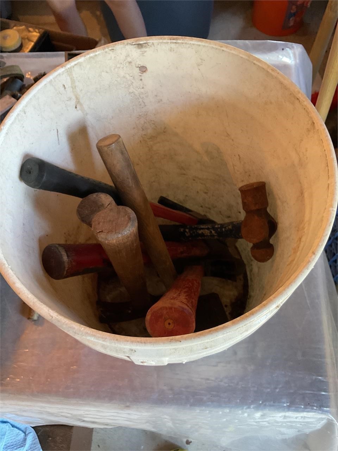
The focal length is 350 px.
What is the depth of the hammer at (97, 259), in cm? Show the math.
Edge pixels: (41, 261), (205, 256)
Physical span parallel to the image plane ~ 24.3 cm
Span in the image = sqrt((205 - 41)**2 + (261 - 256)**2) = 164 px
Depth = focal length * physical span / span in the image = 350 * 24.3 / 164 = 51.9 cm
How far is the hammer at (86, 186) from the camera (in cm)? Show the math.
Edge pixels: (23, 162), (194, 224)
Physical span parallel to the image plane ~ 25.8 cm
Span in the image = sqrt((194 - 23)**2 + (224 - 162)**2) = 182 px
Depth = focal length * physical span / span in the image = 350 * 25.8 / 182 = 49.6 cm
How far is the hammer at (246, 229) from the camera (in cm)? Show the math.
Edge pixels: (159, 225), (276, 225)
Physical span parallel to the image plane ~ 18.5 cm
Span in the image = 276 - 159 = 117 px
Depth = focal length * physical span / span in the image = 350 * 18.5 / 117 = 55.3 cm
